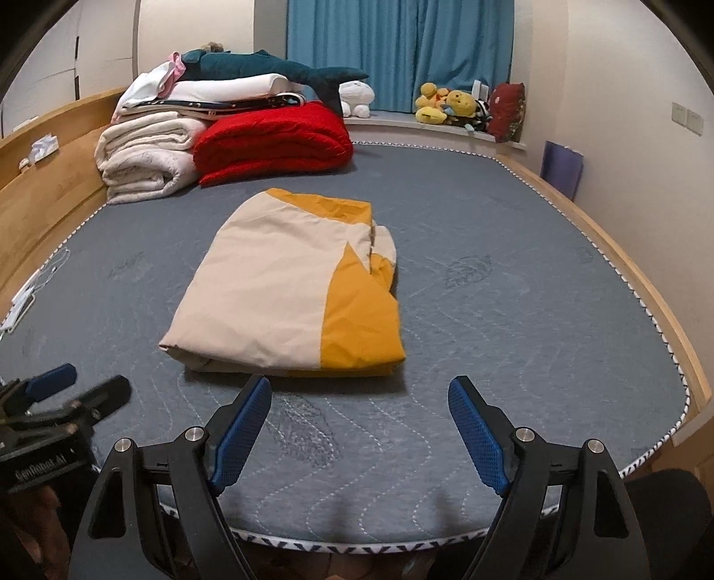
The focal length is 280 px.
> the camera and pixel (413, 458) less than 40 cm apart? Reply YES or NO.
YES
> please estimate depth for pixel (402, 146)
126 cm
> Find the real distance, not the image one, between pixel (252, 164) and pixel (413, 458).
97 cm
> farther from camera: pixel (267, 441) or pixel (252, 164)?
pixel (252, 164)
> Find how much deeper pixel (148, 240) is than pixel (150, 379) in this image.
28 cm
